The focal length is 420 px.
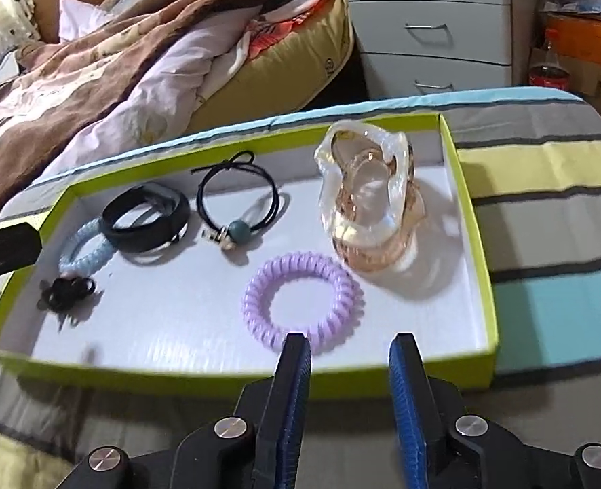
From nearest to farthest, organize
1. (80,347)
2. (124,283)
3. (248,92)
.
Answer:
(80,347) < (124,283) < (248,92)

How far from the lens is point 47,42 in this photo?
2.036m

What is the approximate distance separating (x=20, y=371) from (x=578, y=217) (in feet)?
1.076

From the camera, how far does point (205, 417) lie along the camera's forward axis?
169 mm

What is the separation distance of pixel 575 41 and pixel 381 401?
3.418 feet

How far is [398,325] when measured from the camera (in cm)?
17.3

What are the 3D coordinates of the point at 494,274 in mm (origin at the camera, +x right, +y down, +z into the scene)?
(89, 14, 177)

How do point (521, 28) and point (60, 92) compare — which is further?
point (60, 92)

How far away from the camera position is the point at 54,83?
1.031m

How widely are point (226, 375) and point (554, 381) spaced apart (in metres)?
0.126

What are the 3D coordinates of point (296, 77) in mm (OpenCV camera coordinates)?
(-15, -364, 866)

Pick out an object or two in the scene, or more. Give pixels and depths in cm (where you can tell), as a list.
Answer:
- black wristband (146, 215)
- bead (238, 202): 26.2 cm
- small black hair tie (68, 293)
- green-rimmed white tray (475, 249): 15.5 cm
- purple spiral tie (302, 300)
- light blue spiral tie (82, 252)

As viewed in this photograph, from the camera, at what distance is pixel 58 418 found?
0.187m

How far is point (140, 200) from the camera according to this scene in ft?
0.921

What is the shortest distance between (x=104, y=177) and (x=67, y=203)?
0.131ft

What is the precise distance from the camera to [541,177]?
0.208 metres

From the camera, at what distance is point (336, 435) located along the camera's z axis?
0.149 m

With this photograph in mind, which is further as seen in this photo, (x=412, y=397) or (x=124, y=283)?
(x=124, y=283)
